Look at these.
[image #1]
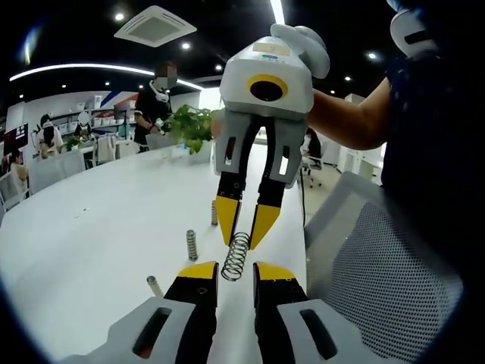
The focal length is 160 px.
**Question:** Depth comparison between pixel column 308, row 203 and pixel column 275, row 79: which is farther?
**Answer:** Pixel column 308, row 203

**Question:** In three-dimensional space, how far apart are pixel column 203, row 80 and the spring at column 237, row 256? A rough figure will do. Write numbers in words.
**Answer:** Five hundred sixty-seven centimetres

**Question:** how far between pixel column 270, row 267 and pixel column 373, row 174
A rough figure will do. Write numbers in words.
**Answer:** Four hundred nineteen centimetres

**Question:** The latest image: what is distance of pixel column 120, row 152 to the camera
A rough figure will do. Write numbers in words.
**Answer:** Two hundred twenty-three centimetres

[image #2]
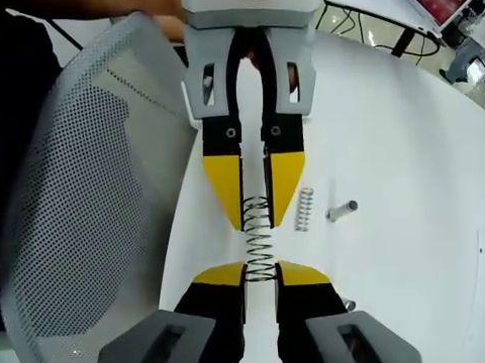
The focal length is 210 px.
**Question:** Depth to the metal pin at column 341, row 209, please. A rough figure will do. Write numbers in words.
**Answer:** Twenty-one centimetres

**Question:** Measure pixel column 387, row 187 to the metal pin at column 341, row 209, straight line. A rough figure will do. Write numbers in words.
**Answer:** Twelve centimetres

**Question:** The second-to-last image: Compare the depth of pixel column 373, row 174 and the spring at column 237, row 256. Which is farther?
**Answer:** Pixel column 373, row 174

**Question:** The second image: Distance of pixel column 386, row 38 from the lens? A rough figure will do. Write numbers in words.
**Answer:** One hundred forty-seven centimetres

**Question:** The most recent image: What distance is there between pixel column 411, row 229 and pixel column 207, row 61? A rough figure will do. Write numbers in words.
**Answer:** Thirty-three centimetres

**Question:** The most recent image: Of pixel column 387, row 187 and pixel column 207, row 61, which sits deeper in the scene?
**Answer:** Pixel column 387, row 187

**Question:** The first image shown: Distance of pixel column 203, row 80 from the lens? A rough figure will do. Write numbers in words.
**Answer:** Four hundred thirty-seven centimetres

